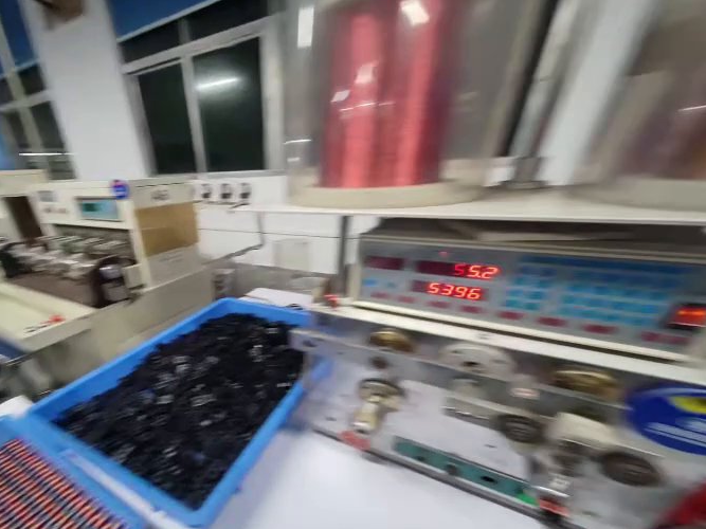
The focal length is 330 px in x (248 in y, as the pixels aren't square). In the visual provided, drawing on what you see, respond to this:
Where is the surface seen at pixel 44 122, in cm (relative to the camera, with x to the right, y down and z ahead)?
(-350.9, -222.5, 314.4)

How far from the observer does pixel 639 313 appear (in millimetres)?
334

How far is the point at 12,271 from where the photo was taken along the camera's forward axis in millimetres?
1108

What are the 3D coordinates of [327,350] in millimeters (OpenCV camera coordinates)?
(-30, 129, 374)

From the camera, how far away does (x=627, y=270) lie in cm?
32.1

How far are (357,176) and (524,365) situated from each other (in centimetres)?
30.2

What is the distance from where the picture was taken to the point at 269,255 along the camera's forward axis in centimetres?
186.7

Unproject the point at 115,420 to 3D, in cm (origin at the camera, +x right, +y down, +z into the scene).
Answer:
(-38.7, 34.7, 44.6)

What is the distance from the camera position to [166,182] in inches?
43.64

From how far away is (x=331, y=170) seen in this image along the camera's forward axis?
1.330 feet

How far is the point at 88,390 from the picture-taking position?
1.585ft

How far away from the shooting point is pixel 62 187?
1.027m

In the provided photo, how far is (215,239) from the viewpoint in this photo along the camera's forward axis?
6.123 feet
